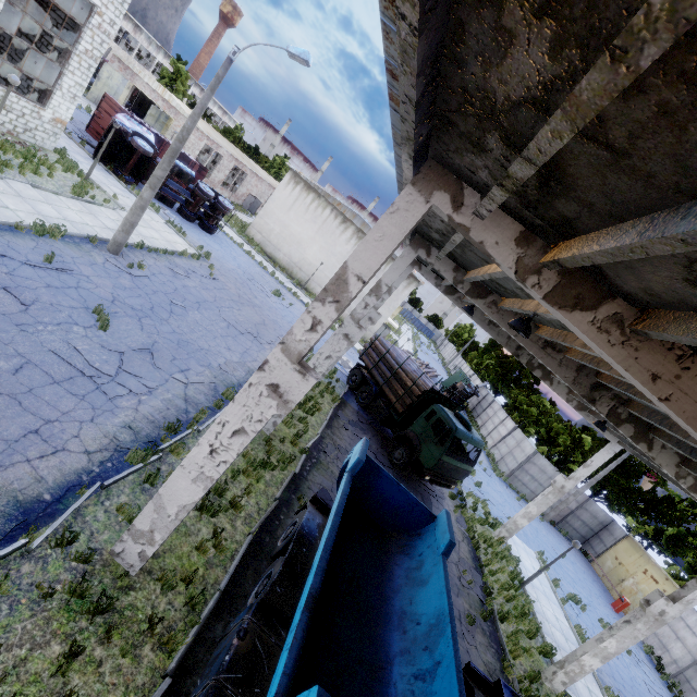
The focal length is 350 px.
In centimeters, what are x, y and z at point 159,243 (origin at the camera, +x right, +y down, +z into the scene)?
(-999, -556, 1842)

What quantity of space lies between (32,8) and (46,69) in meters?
2.70

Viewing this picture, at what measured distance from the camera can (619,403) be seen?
9836 millimetres

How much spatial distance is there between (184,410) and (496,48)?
10313 millimetres

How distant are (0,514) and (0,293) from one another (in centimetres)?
616

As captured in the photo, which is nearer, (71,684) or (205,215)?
(71,684)

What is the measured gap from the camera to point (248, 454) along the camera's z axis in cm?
1006

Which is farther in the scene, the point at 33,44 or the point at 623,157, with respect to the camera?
the point at 33,44

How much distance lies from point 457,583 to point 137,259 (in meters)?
18.3

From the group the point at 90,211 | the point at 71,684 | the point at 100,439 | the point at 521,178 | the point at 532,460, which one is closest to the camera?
the point at 521,178

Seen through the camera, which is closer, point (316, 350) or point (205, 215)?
point (316, 350)

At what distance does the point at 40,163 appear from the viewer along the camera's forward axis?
15172mm

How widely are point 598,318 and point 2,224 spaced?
15673 millimetres

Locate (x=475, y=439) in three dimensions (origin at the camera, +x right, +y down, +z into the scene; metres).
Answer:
(5.85, 4.20, 16.08)

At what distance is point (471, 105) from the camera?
281 cm

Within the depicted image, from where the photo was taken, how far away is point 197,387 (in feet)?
36.8

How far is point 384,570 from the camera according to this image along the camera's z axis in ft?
25.1

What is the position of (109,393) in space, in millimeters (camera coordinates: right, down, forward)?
(-5895, 1115, 8594)

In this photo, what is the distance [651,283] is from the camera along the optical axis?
3.44 metres

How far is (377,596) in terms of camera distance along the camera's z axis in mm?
6926

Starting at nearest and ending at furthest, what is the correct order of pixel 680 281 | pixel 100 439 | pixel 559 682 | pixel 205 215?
pixel 680 281 → pixel 100 439 → pixel 559 682 → pixel 205 215

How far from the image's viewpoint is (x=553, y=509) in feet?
94.6

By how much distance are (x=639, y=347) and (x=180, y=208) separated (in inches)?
1100
